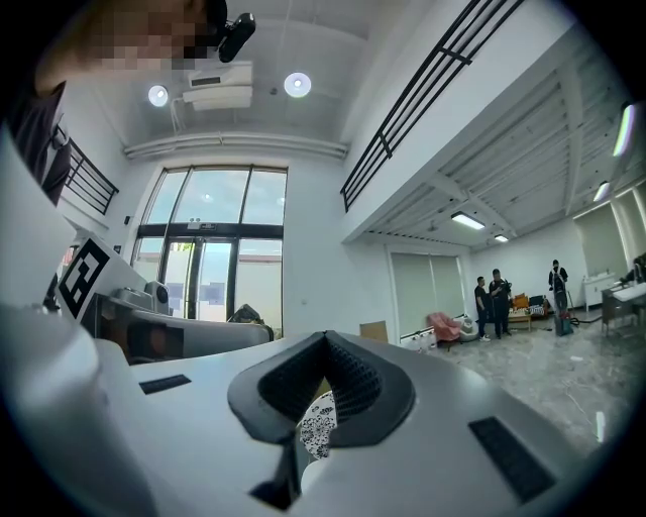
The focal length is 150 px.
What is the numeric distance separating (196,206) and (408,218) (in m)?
4.465

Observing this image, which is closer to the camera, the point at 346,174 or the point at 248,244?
the point at 248,244

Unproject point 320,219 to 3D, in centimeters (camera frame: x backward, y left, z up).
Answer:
(-312.4, 7.7, 82.7)

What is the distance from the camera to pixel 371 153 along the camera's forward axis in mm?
2190

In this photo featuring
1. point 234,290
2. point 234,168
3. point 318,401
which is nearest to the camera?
point 318,401

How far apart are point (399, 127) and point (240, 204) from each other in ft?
10.553

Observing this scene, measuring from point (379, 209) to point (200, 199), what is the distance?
3.726 m

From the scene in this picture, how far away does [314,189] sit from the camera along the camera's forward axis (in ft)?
10.812

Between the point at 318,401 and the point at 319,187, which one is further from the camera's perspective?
the point at 319,187

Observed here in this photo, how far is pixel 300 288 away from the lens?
2.684 m

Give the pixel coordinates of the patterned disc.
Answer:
(319,424)

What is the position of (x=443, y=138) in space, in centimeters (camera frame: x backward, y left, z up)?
(-88.8, -100.4, 101.5)

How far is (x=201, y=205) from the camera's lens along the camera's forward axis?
2777 millimetres

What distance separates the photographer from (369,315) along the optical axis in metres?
2.837

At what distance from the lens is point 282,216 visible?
10.391 feet

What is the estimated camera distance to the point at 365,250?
126.11 inches

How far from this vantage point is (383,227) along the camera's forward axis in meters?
3.044

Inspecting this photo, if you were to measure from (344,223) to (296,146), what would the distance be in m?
2.263
